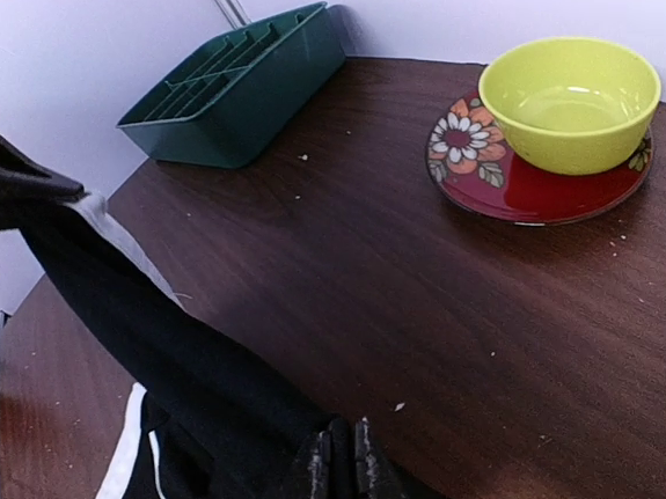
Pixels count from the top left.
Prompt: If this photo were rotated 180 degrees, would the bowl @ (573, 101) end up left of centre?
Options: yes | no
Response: yes

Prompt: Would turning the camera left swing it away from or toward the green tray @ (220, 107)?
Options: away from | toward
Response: toward

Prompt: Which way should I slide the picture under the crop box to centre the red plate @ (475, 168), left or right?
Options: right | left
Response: left

